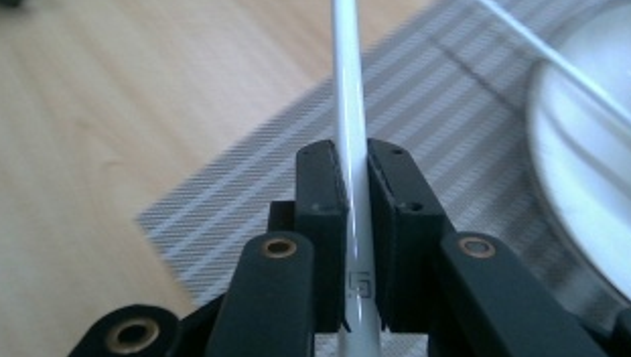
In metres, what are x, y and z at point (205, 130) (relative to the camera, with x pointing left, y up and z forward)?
(0.056, 0.025, 0.225)

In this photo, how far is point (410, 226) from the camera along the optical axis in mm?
76

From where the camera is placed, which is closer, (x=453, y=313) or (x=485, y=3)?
(x=453, y=313)

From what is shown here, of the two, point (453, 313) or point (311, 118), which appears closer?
point (453, 313)

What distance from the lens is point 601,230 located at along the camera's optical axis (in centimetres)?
20.6

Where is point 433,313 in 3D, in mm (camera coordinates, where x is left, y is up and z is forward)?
(-20, -23, 78)

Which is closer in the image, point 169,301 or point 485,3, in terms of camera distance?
point 169,301

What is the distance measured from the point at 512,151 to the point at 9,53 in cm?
27.7

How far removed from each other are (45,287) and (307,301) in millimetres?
181

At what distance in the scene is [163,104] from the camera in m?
0.229

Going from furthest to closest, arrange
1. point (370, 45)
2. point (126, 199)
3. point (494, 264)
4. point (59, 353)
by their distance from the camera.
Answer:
point (370, 45) > point (126, 199) > point (59, 353) > point (494, 264)

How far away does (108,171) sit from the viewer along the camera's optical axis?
0.704ft

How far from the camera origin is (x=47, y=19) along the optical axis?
0.809ft

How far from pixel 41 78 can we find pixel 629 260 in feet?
1.001

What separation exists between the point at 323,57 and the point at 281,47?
0.98 inches

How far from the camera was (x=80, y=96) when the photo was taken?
0.752ft

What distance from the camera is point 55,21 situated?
24.6cm

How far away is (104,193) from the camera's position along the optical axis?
0.211m

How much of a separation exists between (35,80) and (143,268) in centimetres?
12.4

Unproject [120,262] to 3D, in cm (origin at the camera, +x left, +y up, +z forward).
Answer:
(8.8, -3.8, 20.0)

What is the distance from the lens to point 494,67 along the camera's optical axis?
0.244 metres

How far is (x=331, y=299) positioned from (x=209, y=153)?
156 mm

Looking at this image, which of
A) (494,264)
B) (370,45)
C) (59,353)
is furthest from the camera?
(370,45)
